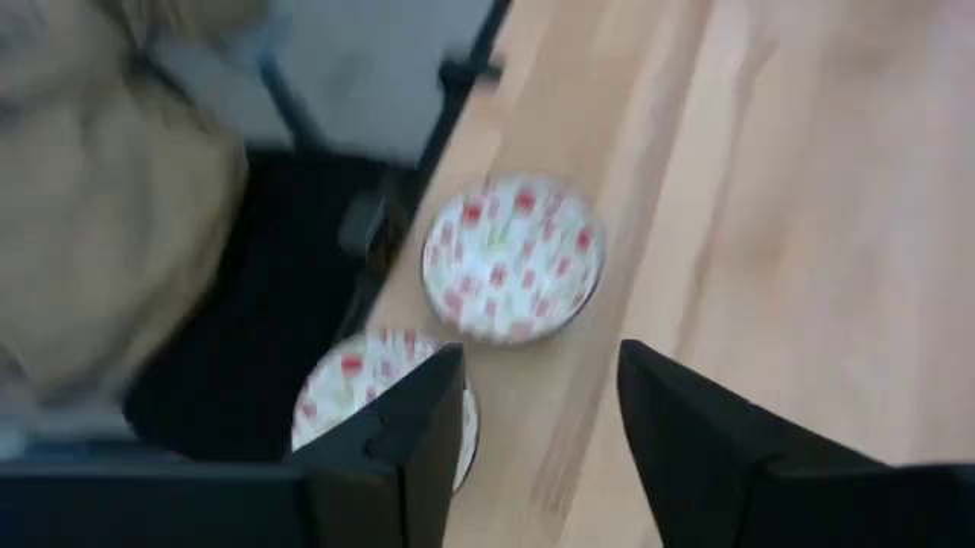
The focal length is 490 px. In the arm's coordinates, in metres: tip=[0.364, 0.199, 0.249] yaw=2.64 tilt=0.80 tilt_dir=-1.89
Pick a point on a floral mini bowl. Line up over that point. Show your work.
Floral mini bowl: pixel (515, 241)
Where the gripper would land: (568, 450)
Offset right in the image ~ -0.029 m
Offset up in the image ~ 0.146 m
Image right, in the arm's axes = (cos(yaw), sin(yaw)) = (cos(2.64), sin(2.64)) = (-0.877, 0.481)
Image up, in the arm's axes = (-sin(yaw), cos(yaw)) = (-0.481, -0.877)
Move = offset right * image right + offset up * image up = -0.029 * (-0.877, 0.481) + 0.146 * (-0.481, -0.877) = (-0.045, -0.142) m
Goal = tip + move = (0.364, 0.199) + (-0.045, -0.142) = (0.319, 0.057) m
Length of the move = sqrt((-0.045)**2 + (-0.142)**2) = 0.149 m
Lined up to begin with (within 0.02 m)? 0.149 >= 0.02, so no
